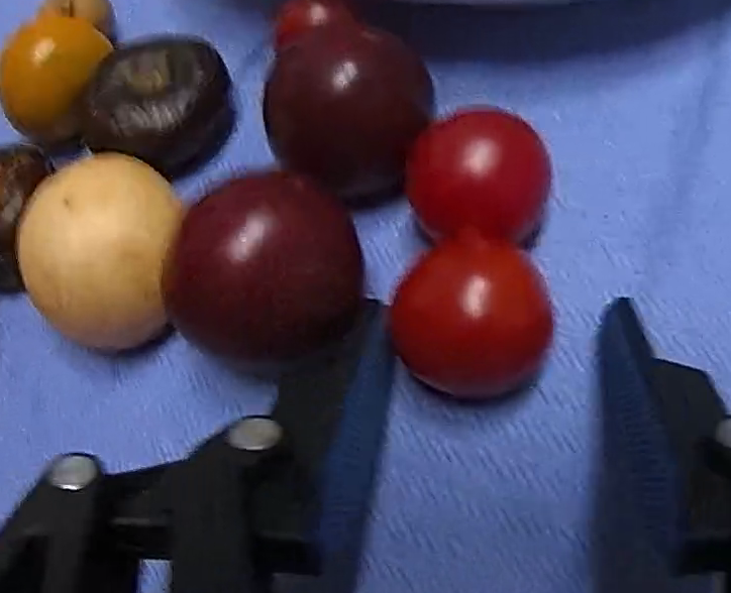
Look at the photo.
Depth comparison between the spot at pixel (511, 61) and the small red fruit @ (471, 316): which is farther? Use a full sentence.
=> Checking the spot at pixel (511, 61) against the small red fruit @ (471, 316), the farther from the camera turns out to be the spot at pixel (511, 61).
What is the true 3D distance from the dark red plum @ (264, 266) to the small red fruit @ (471, 316)? Use a full sentence.
=> In the real scene, the dark red plum @ (264, 266) and the small red fruit @ (471, 316) are separated by 37 millimeters, point to point.
How far from the camera would you say the spot at pixel (585, 204) is? Tell me briefly.
=> The depth of the spot at pixel (585, 204) is 136 millimeters.
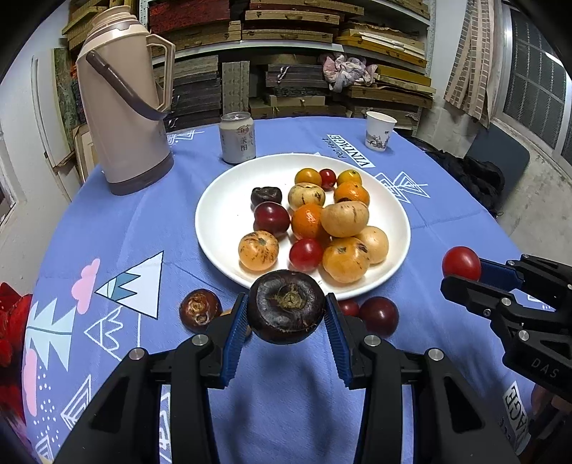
Depth comparison between the tall beige thermos @ (122, 104) and the dark purple mangosteen @ (286, 311): which is farther? Use a full sentence.
=> Checking the tall beige thermos @ (122, 104) against the dark purple mangosteen @ (286, 311), the farther from the camera turns out to be the tall beige thermos.
What is the true 3D distance from the drink can @ (238, 137) to the paper cup @ (380, 130)? Use a full sentence.
=> In the real scene, the drink can @ (238, 137) and the paper cup @ (380, 130) are separated by 310 millimeters, point to point.
How far from the camera would you say the drink can @ (238, 137) is? Tell me briefly.
=> The depth of the drink can @ (238, 137) is 345 millimeters.
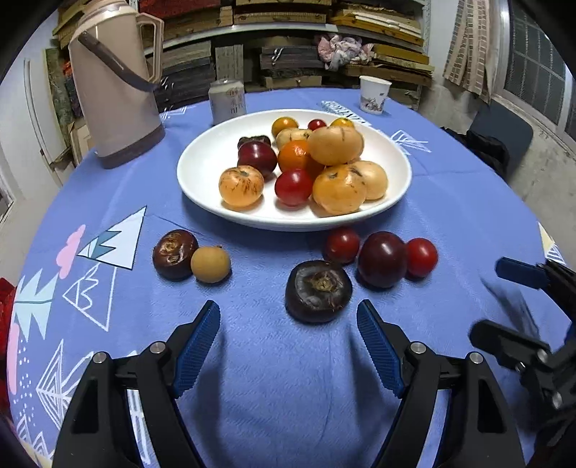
Depth comparison between the dark plum @ (382, 259) and the paper cup @ (374, 94): which is farther? Use a full sentence.
=> Checking the dark plum @ (382, 259) against the paper cup @ (374, 94), the farther from the camera turns out to be the paper cup.
What is the true 3D distance from the tan longan @ (211, 264) to the dark plum @ (382, 259)? Use a full sentence.
=> In the real scene, the tan longan @ (211, 264) and the dark plum @ (382, 259) are separated by 116 millimeters, point to point.
How far from the camera would you say the drink can @ (227, 100) is? Tell me briefly.
=> The depth of the drink can @ (227, 100) is 310 millimeters.
